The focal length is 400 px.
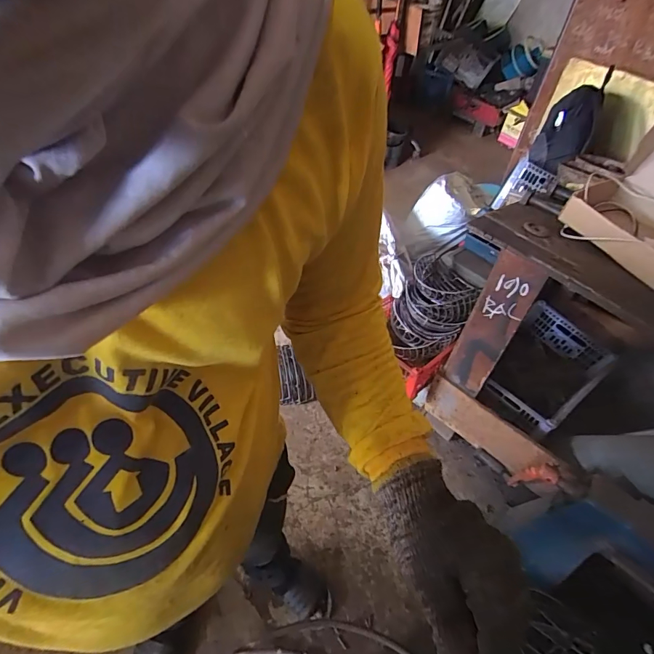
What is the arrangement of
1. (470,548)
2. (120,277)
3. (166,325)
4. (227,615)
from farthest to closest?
1. (227,615)
2. (470,548)
3. (166,325)
4. (120,277)

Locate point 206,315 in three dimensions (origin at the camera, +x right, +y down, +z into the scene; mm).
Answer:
(-63, -6, 212)

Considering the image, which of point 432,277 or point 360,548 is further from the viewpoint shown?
point 432,277

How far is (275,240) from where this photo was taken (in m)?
0.219

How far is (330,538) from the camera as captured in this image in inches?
45.58

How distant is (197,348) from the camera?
22.1cm

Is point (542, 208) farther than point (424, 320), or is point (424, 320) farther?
point (424, 320)

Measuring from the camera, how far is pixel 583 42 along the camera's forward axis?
142.7cm

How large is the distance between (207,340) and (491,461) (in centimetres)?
123.8

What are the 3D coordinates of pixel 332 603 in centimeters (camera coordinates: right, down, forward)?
(1.4, 73.1, 107.0)

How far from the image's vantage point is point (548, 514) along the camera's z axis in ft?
3.352

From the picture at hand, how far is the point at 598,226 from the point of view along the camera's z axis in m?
0.892

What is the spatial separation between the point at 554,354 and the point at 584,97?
0.839 meters

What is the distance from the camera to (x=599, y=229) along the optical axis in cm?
89.0

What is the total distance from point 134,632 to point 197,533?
8.6cm

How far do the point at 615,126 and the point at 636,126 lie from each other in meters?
0.064

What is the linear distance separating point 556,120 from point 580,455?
1.048 meters

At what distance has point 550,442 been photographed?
1.196 metres

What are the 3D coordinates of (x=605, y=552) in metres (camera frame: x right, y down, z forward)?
(0.611, 0.495, 0.888)

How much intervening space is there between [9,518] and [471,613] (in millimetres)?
295

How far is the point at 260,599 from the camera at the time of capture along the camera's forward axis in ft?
3.376

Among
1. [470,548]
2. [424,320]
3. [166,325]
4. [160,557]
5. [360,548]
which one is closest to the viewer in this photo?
[166,325]

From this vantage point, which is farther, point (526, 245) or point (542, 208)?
point (542, 208)
